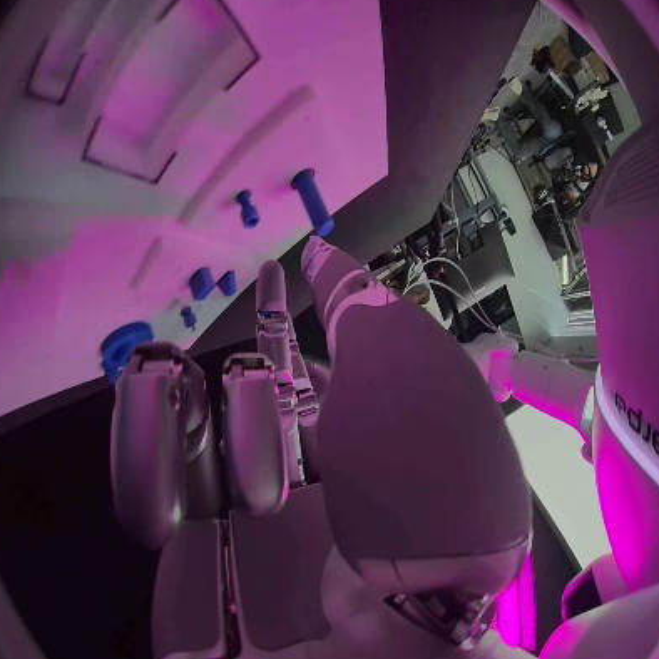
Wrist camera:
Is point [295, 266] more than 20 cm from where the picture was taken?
Yes.

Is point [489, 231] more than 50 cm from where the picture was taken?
Yes.

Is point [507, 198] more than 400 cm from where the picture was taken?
No.

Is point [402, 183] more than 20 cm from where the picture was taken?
Yes.

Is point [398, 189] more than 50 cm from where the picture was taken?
No.

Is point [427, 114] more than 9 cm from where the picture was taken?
Yes.

